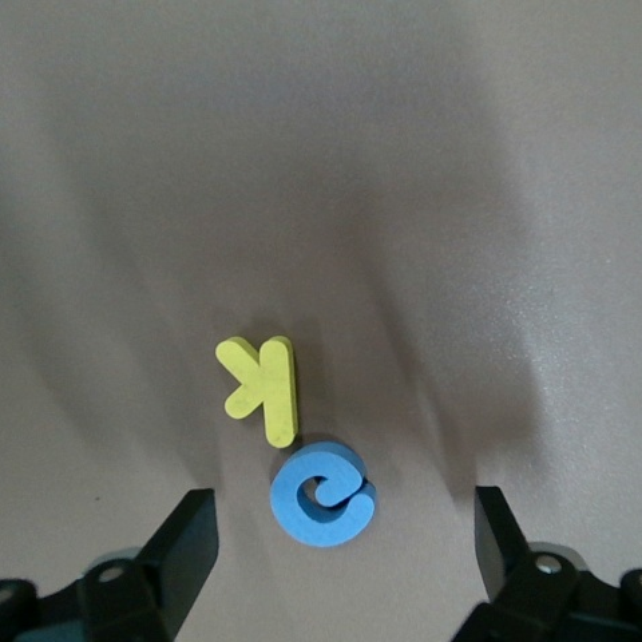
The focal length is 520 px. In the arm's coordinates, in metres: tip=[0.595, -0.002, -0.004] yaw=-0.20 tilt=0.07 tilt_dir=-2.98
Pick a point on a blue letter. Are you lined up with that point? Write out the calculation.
Blue letter: at (324, 495)
Spot straight below the gripper: (344, 511)
Error right in the image ≈ -0.006 m
Error up in the image ≈ 0.007 m
Image right, in the arm's axes = (cos(yaw), sin(yaw)) = (cos(-0.20), sin(-0.20)) = (0.980, -0.199)
Image up, in the arm's axes = (-sin(yaw), cos(yaw)) = (0.199, 0.980)
Move = error right × image right + error up × image up = -0.006 × (0.980, -0.199) + 0.007 × (0.199, 0.980) = (-0.004, 0.008) m
Target = tip + move = (0.595, -0.002) + (-0.004, 0.008) = (0.591, 0.006) m
Length of the move = √((-0.004)² + 0.008²) = 0.009 m
Lined up (within 0.02 m)? 0.009 < 0.02, so yes
